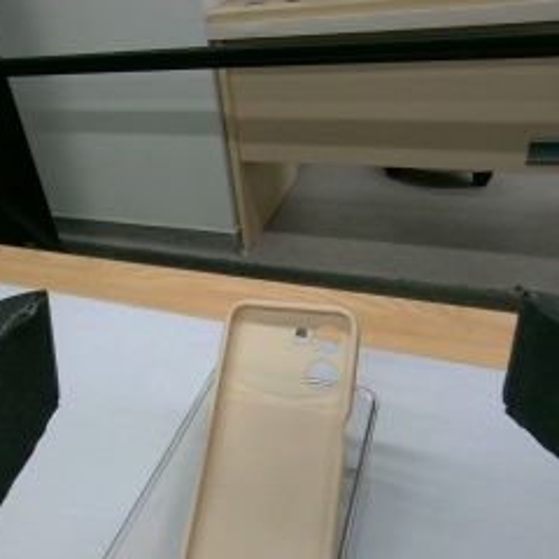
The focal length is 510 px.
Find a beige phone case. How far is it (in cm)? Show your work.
Location: (264, 513)
Edges: (207, 426), (344, 441)
Size in pixels = sqrt((344 - 207)^2 + (441 - 426)^2) = 138 px
Physical size: about 7.8 cm
Depth = focal length * physical size / size in pixels = 510 * 7.8 / 138 = 28.8 cm
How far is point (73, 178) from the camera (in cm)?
183.3
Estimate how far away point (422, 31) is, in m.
1.061
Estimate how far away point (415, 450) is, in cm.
32.8
